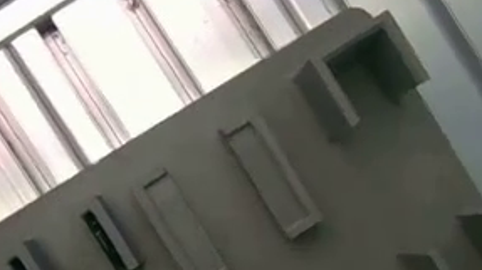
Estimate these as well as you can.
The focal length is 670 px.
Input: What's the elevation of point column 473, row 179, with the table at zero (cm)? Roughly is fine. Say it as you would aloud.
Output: Zero centimetres.
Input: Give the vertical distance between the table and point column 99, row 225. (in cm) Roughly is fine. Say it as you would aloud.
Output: Three centimetres.
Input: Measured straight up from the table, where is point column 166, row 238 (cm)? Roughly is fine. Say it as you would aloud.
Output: Two centimetres.
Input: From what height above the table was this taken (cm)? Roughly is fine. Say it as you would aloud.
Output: Thirty-one centimetres.
